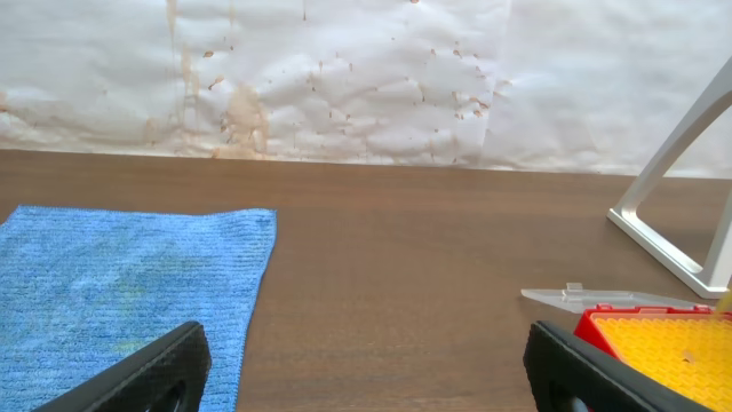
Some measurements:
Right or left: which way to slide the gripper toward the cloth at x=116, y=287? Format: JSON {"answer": "left"}
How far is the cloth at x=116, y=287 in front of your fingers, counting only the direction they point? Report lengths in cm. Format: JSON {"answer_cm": 17.8}
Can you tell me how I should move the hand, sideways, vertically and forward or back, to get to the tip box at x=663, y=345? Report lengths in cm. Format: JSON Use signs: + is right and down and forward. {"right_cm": 20.1, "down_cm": 12.2, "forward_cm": 12.5}
